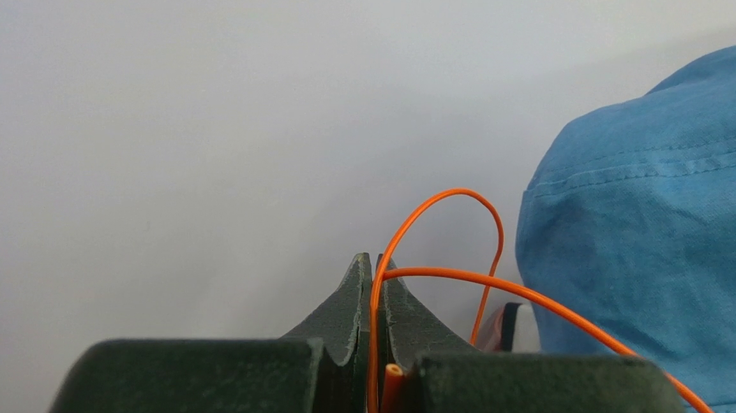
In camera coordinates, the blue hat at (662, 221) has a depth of 13.2 centimeters.
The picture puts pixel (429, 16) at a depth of 26.1 centimeters.
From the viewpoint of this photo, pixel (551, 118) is 33.7 centimeters away.
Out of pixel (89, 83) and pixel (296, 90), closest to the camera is pixel (89, 83).
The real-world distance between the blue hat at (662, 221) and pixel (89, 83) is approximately 24.6 centimeters.
